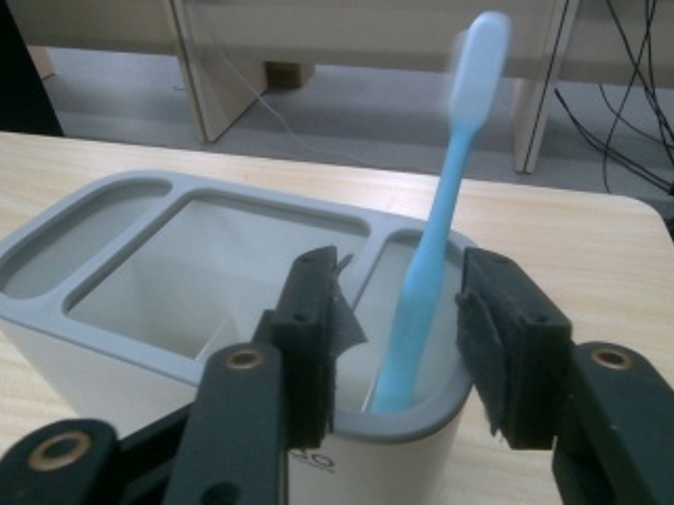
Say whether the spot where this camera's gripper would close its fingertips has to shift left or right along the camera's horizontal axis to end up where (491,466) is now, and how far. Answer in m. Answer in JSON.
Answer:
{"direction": "right", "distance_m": 0.054}

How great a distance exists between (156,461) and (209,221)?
0.12 m

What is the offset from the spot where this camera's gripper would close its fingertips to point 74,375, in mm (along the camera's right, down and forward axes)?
(-91, 30, 26)

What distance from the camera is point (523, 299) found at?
0.07 metres

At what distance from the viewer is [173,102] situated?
2137 millimetres

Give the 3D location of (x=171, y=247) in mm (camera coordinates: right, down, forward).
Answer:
(-61, -2, 173)

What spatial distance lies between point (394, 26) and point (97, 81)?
1.71m

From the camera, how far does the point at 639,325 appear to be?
25.2 centimetres

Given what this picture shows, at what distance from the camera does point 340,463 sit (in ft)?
0.34

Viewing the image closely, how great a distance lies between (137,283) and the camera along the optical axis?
0.537ft

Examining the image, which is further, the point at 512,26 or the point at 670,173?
the point at 670,173

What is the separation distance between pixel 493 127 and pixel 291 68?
96.0cm

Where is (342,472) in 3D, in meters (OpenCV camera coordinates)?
(0.001, 0.052, 0.108)

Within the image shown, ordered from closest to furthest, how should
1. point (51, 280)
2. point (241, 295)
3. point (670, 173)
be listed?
point (51, 280) < point (241, 295) < point (670, 173)

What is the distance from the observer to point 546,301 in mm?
74

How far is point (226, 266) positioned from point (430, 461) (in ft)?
0.40

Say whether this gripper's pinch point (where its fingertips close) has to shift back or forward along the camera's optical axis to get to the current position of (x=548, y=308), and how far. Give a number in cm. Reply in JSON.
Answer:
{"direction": "back", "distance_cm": 4.0}

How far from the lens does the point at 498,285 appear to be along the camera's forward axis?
0.08m

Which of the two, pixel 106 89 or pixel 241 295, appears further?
pixel 106 89

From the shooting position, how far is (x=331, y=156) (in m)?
1.70

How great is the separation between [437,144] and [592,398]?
1.78 metres

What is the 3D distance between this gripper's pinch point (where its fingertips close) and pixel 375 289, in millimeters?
39

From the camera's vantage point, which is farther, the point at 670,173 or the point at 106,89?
the point at 106,89

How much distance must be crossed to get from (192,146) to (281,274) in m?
1.76

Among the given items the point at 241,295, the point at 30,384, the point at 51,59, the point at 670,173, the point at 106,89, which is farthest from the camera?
the point at 51,59

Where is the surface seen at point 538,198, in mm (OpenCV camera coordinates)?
(157, -42, 349)

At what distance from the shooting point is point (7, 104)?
1287mm
